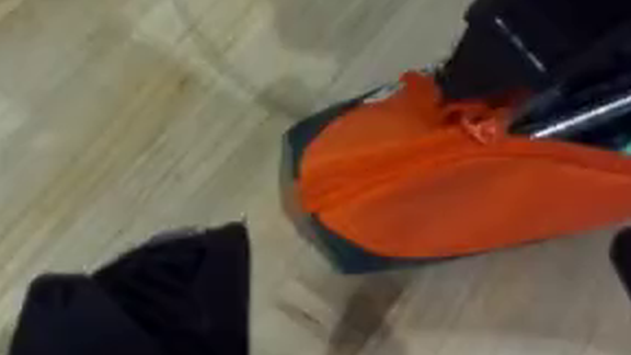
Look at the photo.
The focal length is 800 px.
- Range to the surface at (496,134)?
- 12.4in
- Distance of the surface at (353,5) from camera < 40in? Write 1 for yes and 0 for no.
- 1
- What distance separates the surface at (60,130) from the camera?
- 14.0in
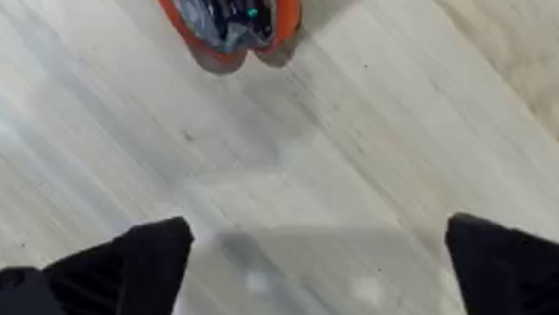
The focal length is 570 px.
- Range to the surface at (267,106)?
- 16.9in
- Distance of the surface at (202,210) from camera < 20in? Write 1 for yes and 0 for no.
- 1
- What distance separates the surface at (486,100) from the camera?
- 17.3in
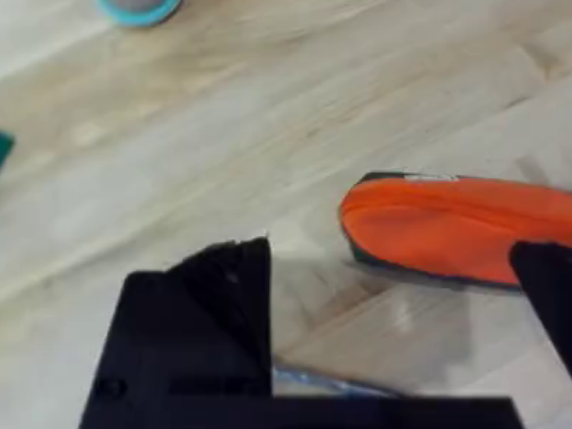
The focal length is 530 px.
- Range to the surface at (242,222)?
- 17.4in
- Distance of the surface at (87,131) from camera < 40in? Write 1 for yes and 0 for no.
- 1
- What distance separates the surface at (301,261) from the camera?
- 17.1in
